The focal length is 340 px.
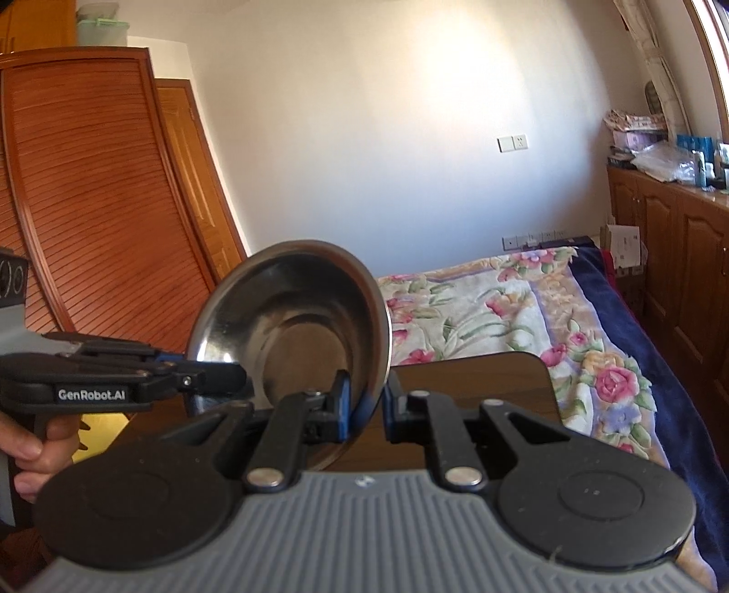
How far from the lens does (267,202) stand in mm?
2194

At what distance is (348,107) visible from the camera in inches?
70.07

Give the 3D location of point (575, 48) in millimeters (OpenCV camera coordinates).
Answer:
(1193, -1440, 1235)

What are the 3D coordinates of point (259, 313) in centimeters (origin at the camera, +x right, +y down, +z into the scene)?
(-6.5, 0.9, 19.4)

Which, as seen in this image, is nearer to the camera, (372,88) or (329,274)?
(329,274)

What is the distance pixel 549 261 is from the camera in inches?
43.38

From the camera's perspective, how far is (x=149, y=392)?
0.442 ft

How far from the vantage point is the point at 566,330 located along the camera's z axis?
2.547 ft

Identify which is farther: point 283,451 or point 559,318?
point 559,318

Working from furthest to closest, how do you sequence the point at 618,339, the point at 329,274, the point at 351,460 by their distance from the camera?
the point at 618,339 > the point at 351,460 > the point at 329,274

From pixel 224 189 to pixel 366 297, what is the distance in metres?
2.450

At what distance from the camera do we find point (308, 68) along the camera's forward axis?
1709mm

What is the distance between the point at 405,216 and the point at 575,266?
117.5 centimetres

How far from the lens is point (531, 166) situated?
1667mm

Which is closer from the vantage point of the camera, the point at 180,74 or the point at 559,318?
the point at 559,318

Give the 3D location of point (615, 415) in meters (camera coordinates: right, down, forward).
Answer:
(0.479, 0.225, 0.489)

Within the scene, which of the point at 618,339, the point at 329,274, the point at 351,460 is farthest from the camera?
the point at 618,339

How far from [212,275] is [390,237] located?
1138 millimetres

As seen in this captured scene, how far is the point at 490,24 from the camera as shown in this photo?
4.376 ft

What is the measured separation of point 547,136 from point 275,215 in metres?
1.828

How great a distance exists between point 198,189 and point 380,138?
1.243 m

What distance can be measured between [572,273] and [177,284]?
1467 millimetres

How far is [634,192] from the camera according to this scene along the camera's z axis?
124.8cm
